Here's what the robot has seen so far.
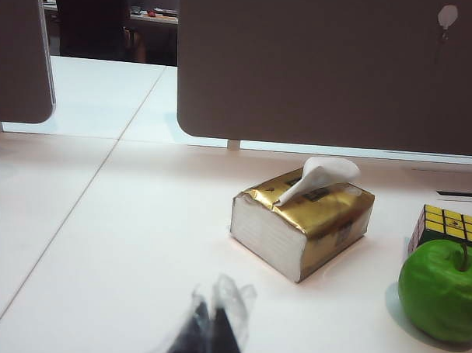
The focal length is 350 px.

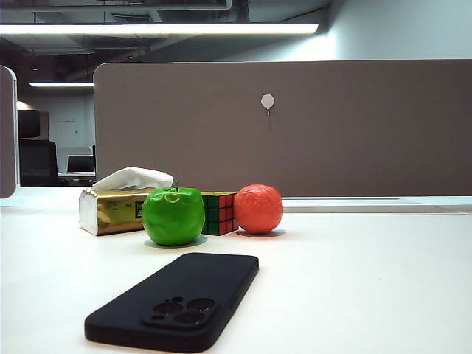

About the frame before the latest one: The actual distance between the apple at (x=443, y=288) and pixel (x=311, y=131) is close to 38.7 cm.
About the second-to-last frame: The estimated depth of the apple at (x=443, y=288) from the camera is 27.1 cm.
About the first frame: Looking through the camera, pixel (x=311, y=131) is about 61.9 cm away.
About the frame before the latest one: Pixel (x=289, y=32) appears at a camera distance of 54.1 cm.
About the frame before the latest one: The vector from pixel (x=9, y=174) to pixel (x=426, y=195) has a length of 60.4 cm.
